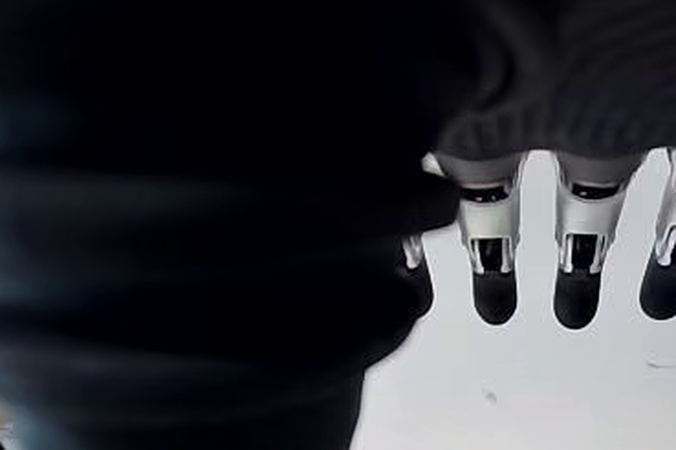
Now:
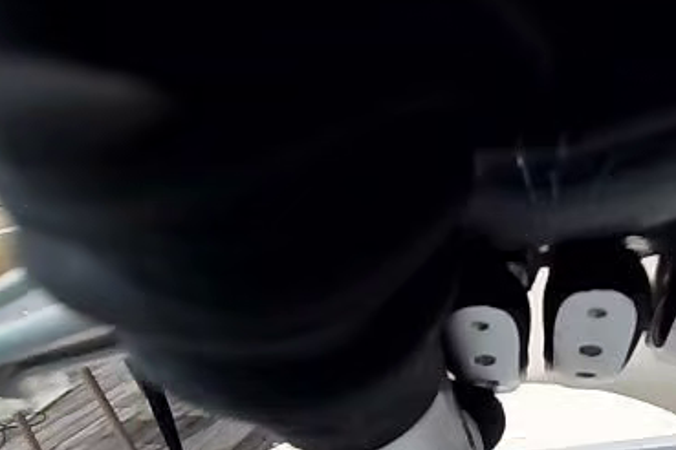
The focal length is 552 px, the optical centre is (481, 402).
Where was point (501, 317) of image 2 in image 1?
moved
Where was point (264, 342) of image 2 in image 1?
on the gripper
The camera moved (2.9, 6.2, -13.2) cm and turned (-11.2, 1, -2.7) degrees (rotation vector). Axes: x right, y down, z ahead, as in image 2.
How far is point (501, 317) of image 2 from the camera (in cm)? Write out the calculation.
Same point in image 1: it moved, so can't triangulate
Depth ≈ 8.5 cm
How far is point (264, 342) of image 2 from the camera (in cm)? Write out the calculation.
Same point in image 1: it moves with the camera, so can't triangulate
Depth ≈ 6.3 cm
